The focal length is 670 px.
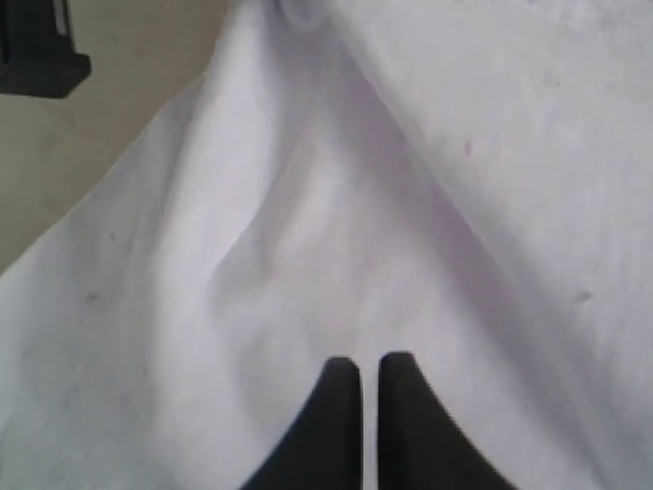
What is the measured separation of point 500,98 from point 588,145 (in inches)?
1.36

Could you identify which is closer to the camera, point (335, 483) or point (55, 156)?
point (335, 483)

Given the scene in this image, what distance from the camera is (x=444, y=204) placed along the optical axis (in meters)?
0.243

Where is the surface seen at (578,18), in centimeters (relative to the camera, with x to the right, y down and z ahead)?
(9.3, -8.4, 24.2)

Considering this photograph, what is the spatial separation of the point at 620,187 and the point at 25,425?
0.776 ft

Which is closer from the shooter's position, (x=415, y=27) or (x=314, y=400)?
(x=314, y=400)

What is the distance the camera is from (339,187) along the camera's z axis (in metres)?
0.254

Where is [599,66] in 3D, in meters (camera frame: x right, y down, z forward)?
(0.098, -0.064, 0.236)

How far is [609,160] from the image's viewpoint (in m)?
0.226

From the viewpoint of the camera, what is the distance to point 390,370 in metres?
0.108

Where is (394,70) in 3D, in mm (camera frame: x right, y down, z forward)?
(25, -64, 243)

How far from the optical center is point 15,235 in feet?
0.984

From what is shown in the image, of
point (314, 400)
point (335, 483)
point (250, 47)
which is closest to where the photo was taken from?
point (335, 483)

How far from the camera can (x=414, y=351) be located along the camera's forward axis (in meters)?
0.232

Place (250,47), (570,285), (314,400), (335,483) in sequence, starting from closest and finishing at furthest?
(335,483) → (314,400) → (570,285) → (250,47)

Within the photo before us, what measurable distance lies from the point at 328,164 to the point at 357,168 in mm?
11

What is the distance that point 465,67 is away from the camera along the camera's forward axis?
24.2 cm

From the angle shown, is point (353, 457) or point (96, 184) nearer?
point (353, 457)

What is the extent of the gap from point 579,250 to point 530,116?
0.167 ft

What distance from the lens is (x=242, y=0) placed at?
0.267 metres

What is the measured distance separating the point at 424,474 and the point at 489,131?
17.5cm

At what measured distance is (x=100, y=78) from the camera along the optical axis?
30.5 cm

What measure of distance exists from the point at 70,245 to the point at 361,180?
12.7 centimetres
